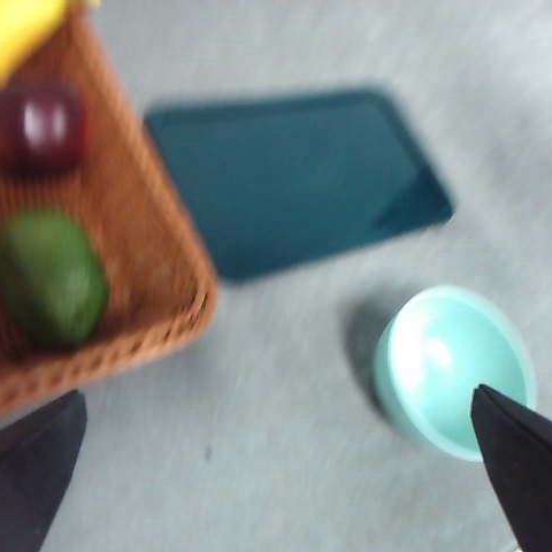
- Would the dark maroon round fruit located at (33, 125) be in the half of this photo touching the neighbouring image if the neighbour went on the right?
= no
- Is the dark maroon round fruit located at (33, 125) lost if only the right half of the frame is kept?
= yes
